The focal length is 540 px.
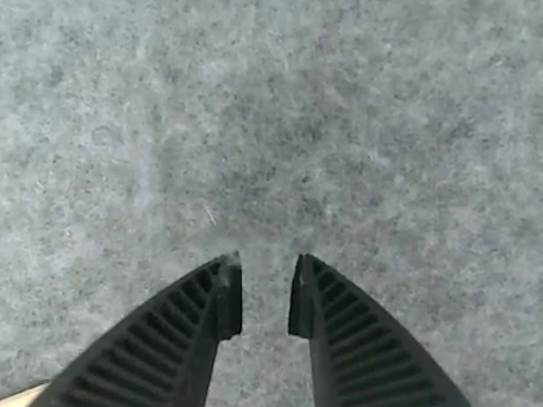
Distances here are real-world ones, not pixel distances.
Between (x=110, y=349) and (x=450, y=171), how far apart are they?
90 mm

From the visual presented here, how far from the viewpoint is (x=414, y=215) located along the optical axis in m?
0.137

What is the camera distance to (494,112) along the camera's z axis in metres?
0.134

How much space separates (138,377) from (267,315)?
2.18 inches

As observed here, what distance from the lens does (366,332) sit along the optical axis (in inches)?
4.08

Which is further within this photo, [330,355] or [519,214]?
[519,214]

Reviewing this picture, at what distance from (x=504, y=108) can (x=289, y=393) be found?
0.092m

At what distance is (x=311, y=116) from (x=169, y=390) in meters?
0.077

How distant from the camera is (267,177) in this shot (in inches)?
5.48

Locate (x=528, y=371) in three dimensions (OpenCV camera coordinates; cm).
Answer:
(6.5, 4.3, 13.7)

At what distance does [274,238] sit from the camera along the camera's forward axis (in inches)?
5.51

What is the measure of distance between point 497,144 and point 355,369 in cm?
7.3

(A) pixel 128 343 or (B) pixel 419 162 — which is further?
(B) pixel 419 162

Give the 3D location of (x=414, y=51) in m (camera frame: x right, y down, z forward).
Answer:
(0.036, -0.039, 0.134)

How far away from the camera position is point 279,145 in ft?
0.454

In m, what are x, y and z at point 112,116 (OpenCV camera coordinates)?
(-0.042, -0.023, 0.143)

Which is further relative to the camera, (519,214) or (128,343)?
(519,214)

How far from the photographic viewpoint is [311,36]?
0.447 feet

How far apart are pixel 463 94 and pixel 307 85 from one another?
0.129 feet

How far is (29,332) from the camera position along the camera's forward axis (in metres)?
0.149

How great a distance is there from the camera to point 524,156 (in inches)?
5.28
